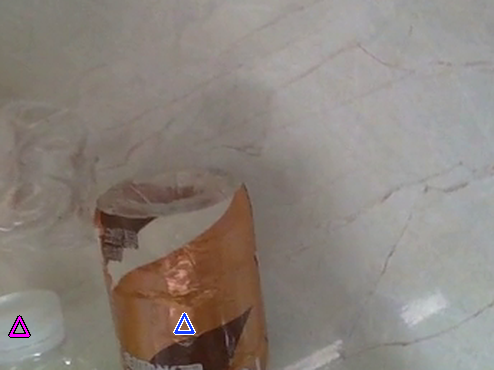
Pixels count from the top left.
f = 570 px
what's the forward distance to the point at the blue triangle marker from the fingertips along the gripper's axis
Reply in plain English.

Roughly 7.4 centimeters ahead of the tips.

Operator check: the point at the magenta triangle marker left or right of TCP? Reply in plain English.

Looks like left.

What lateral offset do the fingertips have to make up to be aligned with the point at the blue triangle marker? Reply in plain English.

2.2 centimeters to the left, roughly.

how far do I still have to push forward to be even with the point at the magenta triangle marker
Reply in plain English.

About 8.8 centimeters.

